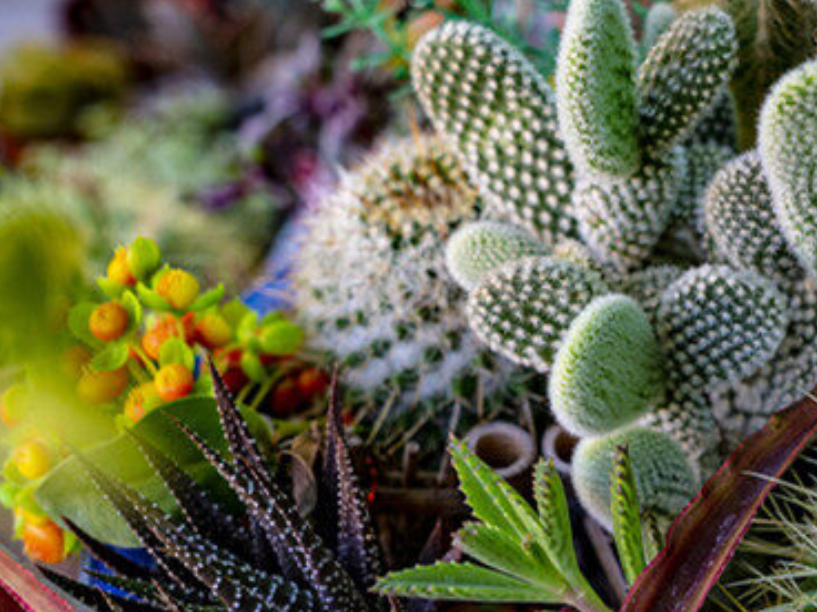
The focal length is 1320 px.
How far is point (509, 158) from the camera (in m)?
0.252
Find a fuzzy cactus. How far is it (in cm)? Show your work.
Location: (396, 287)
Edge pixels: (374, 151), (418, 422)
Size in the image = sqrt((418 - 374)^2 + (422 - 151)^2) = 275 px
Actual size: about 5.5 cm
Distance = focal length * actual size / size in the image = 1320 * 5.5 / 275 = 26.4 cm
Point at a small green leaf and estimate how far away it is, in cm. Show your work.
Location: (462, 584)
Edge pixels: (380, 579), (556, 593)
Size in the image = sqrt((556 - 380)^2 + (593 - 579)^2) = 177 px
Actual size: about 2.5 cm
Distance = focal length * actual size / size in the image = 1320 * 2.5 / 177 = 18.6 cm
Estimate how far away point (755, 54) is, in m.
0.258
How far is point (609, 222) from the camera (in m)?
0.247
